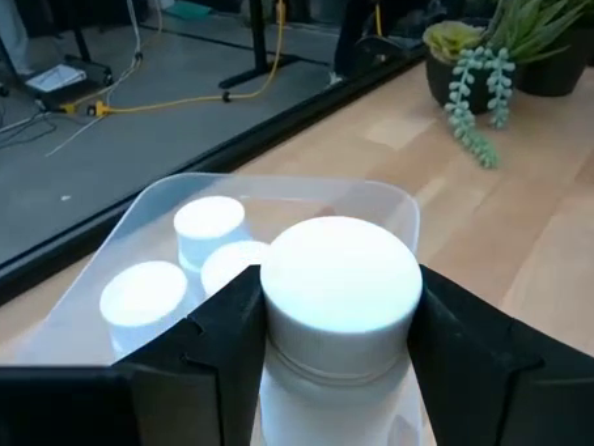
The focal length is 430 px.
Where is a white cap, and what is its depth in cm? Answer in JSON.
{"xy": [340, 271], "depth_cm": 9.5}
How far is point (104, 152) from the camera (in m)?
2.23
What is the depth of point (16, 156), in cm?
225.7
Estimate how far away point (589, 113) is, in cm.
44.6
